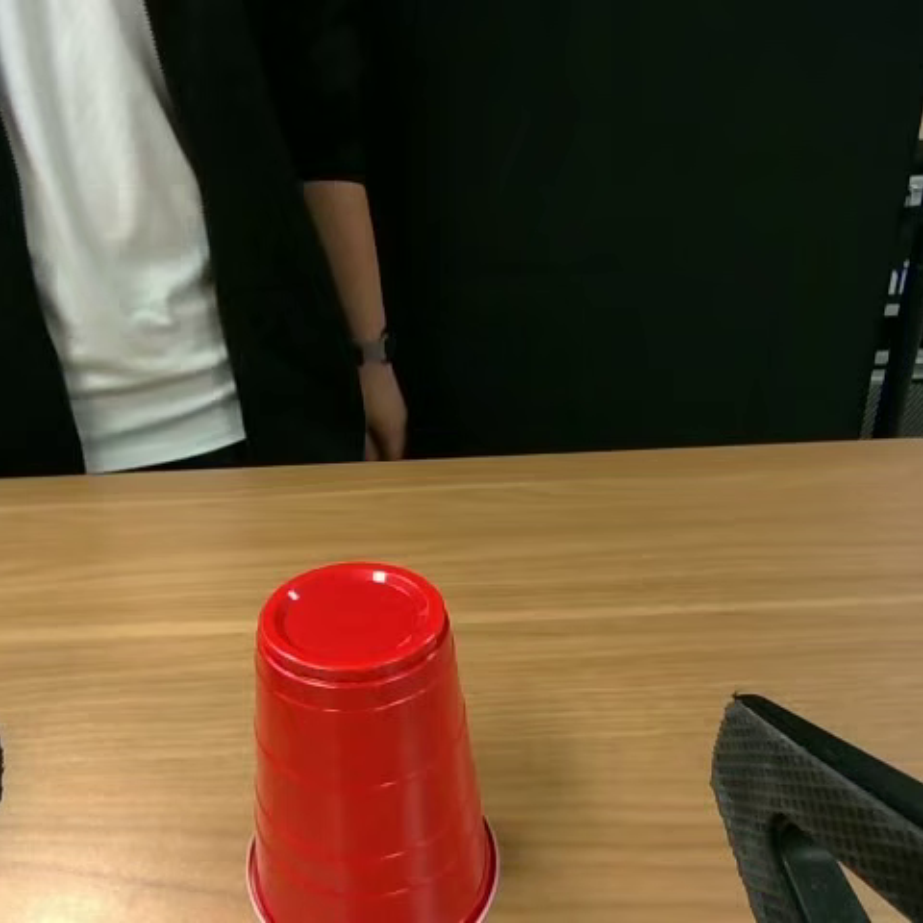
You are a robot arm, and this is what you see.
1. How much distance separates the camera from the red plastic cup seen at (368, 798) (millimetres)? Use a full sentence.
From where the picture was taken, the red plastic cup seen at (368, 798) is about 228 millimeters away.
